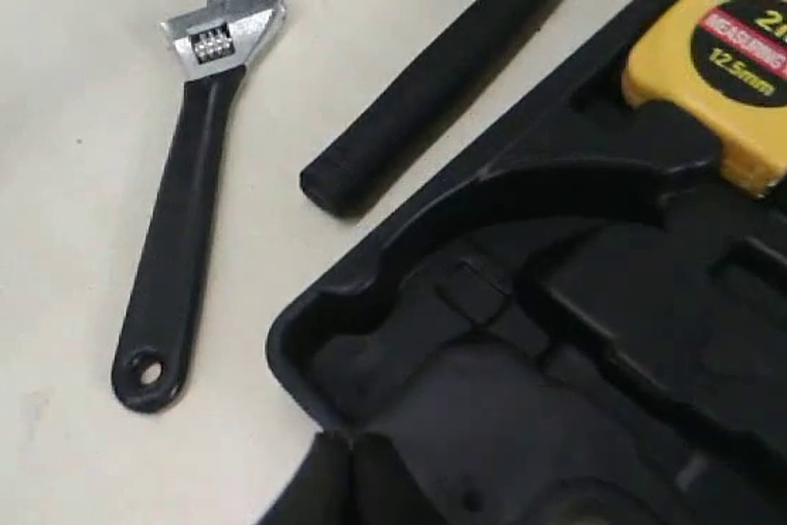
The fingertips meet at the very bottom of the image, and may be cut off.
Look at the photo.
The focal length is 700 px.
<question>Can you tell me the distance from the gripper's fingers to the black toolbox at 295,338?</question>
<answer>about 0.093 meters</answer>
